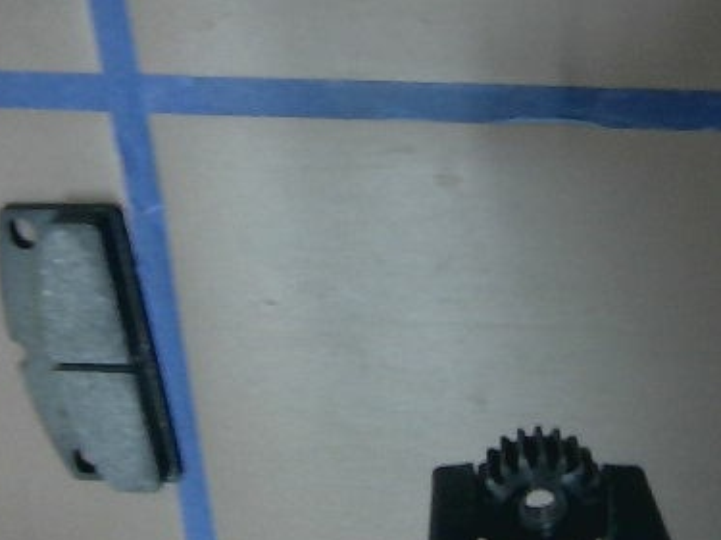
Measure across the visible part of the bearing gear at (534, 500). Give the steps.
Real span ≈ 2.0 cm
Endpoints: (483, 504), (602, 496)
Apparent span = √((602 − 483)² + (504 − 496)²) = 119 px
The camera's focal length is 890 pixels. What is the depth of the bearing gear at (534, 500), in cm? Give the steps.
Depth = focal length × real span / apparent span = 890 × 2.0 / 119 = 15.0 cm
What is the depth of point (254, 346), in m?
0.252
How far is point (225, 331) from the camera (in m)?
0.251
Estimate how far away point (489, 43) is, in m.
0.213
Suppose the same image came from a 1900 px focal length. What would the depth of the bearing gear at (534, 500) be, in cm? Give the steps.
Depth = focal length × real span / apparent span = 1900 × 2.0 / 119 = 31.9 cm
